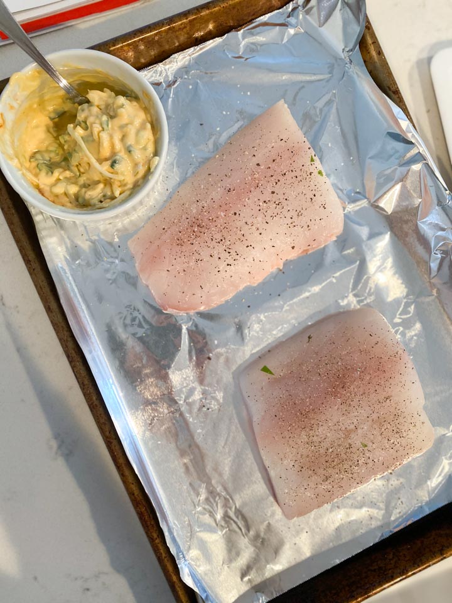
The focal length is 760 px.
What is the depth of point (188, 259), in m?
0.45
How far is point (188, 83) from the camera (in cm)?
46.7
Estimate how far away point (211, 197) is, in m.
0.45
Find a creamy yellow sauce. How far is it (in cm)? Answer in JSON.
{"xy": [85, 147], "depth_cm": 41.5}
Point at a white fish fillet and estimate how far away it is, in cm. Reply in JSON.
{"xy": [238, 217], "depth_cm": 44.9}
